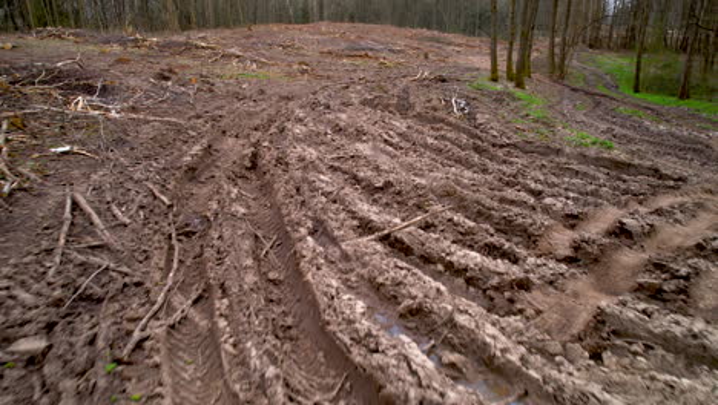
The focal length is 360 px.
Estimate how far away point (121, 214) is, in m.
2.916
